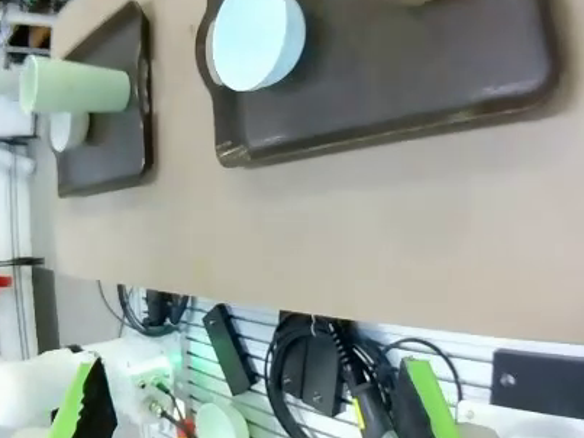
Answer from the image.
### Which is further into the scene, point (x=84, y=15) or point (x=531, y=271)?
Point (x=84, y=15)

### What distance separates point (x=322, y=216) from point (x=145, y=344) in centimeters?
63.2 cm

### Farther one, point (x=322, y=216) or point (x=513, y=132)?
Point (x=322, y=216)

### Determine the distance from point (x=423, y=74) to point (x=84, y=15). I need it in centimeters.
76.4 cm

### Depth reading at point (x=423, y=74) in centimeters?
41.1 cm

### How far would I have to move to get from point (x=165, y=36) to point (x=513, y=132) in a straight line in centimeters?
51.3 cm

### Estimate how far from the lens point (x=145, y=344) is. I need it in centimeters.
99.2 cm

